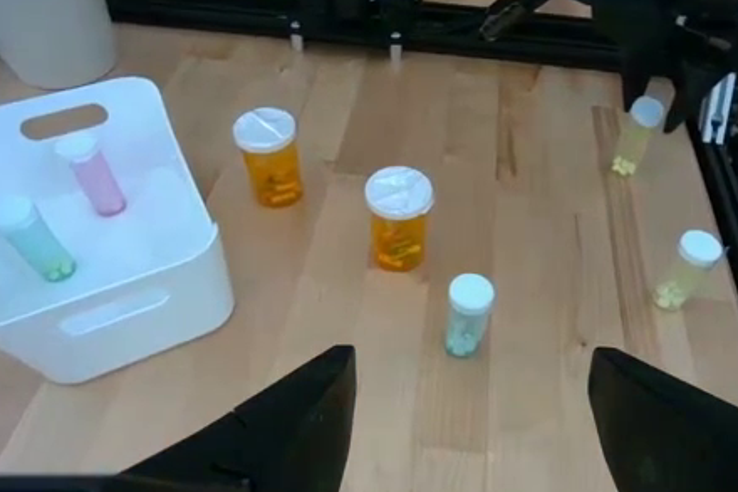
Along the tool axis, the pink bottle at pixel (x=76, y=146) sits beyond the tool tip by 29 cm.
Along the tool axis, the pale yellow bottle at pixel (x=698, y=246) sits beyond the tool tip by 25 cm.
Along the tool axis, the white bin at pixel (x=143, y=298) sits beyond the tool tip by 19 cm.
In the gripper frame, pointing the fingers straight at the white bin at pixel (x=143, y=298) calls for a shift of 17 cm left and 6 cm down.
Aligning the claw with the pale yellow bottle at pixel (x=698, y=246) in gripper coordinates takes 17 cm right and 4 cm down.
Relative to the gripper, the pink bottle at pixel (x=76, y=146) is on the left.
